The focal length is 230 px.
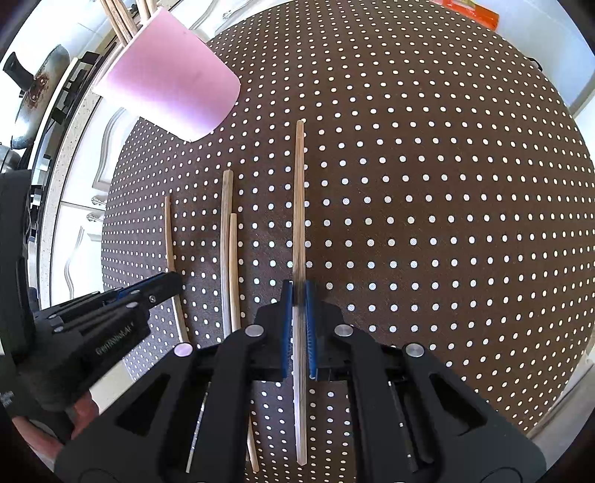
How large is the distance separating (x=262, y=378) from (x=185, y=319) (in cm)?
16.0

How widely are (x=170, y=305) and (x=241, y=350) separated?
169mm

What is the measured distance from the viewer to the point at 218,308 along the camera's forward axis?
0.171 metres

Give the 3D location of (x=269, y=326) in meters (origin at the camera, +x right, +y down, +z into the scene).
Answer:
(-0.011, 0.035, 0.079)

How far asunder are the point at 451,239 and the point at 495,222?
38mm

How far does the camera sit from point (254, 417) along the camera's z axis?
0.148m

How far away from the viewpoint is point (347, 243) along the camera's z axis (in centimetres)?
14.6

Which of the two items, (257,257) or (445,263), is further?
(257,257)

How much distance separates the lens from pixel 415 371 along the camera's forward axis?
51 millimetres

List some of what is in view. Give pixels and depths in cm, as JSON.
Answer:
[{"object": "bench", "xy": [428, 223], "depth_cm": 13.0}]

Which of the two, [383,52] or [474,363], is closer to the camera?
[474,363]

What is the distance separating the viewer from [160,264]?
8.06 inches

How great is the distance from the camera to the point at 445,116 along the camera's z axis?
12.9 centimetres

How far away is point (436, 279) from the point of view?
124 mm

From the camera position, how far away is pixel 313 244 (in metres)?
0.153

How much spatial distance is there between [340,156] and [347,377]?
13.7 centimetres

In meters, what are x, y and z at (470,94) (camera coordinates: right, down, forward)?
(0.140, -0.111, 0.121)

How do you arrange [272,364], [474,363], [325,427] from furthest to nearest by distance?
1. [325,427]
2. [474,363]
3. [272,364]
